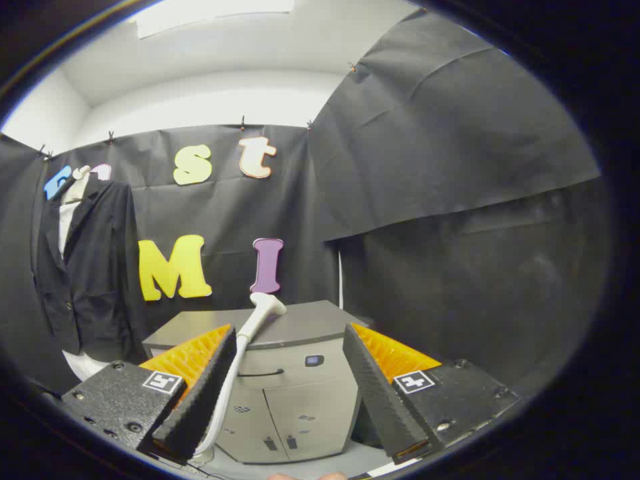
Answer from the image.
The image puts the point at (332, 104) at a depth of 0.798m.
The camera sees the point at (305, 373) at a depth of 0.407m.
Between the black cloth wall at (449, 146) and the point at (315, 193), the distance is 0.730m.
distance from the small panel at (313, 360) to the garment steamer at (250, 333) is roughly 0.156m
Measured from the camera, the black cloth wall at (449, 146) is 0.377m away.
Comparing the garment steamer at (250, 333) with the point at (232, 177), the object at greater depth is the point at (232, 177).
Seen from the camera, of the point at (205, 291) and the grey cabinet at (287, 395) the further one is the point at (205, 291).
